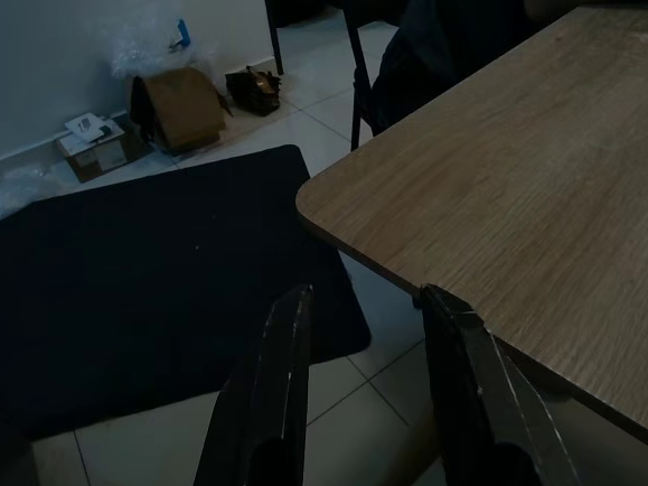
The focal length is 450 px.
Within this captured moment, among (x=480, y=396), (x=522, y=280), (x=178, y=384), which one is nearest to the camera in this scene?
(x=480, y=396)

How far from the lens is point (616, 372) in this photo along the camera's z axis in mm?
187

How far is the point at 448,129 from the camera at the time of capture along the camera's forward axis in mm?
337

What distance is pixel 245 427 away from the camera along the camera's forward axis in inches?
2.62

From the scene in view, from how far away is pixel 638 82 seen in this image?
0.361 meters

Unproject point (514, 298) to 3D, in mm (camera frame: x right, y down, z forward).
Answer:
(94, 28, 220)

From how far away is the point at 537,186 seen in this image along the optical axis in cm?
27.8

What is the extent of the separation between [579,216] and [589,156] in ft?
0.217

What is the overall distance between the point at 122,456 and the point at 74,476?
0.309ft

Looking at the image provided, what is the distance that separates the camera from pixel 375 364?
3.254ft

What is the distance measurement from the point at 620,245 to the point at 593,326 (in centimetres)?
6.0

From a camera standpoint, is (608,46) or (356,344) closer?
(608,46)

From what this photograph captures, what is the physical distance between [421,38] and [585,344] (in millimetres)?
734

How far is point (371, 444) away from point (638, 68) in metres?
0.749

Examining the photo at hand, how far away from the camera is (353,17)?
91.1 centimetres

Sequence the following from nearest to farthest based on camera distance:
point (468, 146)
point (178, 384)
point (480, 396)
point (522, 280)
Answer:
point (480, 396) < point (522, 280) < point (468, 146) < point (178, 384)

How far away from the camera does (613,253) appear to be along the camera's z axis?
234 mm

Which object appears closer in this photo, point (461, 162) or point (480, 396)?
point (480, 396)

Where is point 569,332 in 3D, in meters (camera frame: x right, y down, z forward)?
(0.113, 0.041, 0.204)

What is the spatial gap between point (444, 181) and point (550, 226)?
70mm

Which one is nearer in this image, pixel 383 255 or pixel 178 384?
pixel 383 255

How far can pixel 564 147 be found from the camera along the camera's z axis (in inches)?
12.08

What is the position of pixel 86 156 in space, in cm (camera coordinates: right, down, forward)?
(-79.4, -29.0, 153.8)
